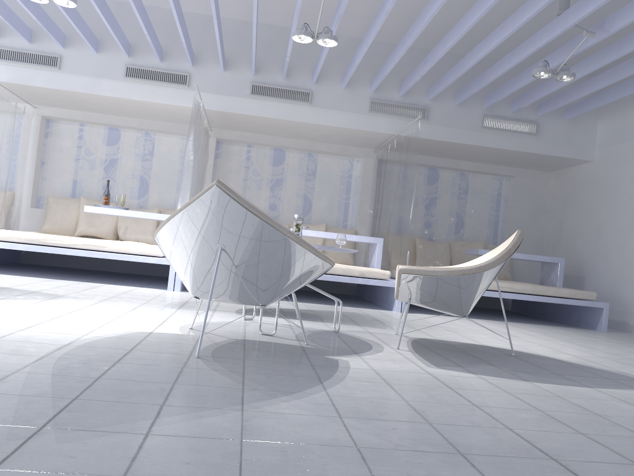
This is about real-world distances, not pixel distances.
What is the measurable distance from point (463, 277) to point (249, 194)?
490cm

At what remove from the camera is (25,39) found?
5906 millimetres

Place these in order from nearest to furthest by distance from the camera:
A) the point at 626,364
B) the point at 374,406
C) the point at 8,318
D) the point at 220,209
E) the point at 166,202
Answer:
the point at 374,406 → the point at 220,209 → the point at 8,318 → the point at 626,364 → the point at 166,202

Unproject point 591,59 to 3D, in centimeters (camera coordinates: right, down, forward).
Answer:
(257, -166, 513)

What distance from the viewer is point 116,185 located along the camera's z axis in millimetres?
7264

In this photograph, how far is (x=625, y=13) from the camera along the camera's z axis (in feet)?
13.6

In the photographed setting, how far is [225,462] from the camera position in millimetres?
1211

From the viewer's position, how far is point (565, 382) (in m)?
2.61

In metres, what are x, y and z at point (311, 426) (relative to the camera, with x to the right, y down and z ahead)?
(-0.02, 0.52, 1.52)

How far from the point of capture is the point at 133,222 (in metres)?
6.90

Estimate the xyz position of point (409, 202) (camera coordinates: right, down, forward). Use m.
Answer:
(0.94, -0.35, 5.55)

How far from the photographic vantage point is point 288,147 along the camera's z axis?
7.37 meters

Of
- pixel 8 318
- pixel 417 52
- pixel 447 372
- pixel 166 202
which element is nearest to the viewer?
pixel 447 372

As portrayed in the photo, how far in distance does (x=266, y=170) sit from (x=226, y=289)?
16.7 ft

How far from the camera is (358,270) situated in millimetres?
5393

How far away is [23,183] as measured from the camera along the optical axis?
22.4ft

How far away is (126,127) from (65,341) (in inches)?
212

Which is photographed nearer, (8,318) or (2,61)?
(8,318)

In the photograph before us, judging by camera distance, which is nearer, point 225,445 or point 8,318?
point 225,445

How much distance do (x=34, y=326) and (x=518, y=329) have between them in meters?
3.99

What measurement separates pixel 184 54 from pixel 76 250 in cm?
259

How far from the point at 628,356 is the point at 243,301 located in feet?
9.49
